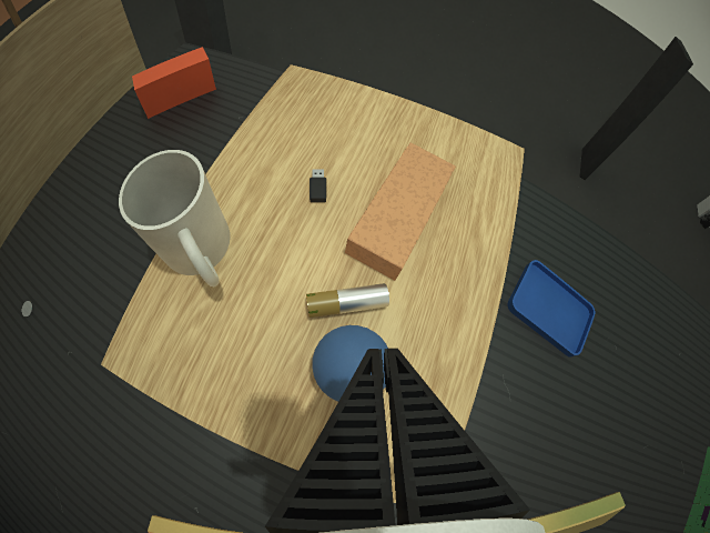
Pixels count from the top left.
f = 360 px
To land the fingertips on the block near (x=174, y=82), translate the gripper 23.1 centimetres left, 11.0 centimetres up and 32.7 centimetres forward.
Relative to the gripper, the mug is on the left.
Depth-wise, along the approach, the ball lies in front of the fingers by 7.6 centimetres.
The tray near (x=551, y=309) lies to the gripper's right.
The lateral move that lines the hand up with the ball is 1.9 centimetres left.
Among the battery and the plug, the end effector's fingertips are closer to the battery.
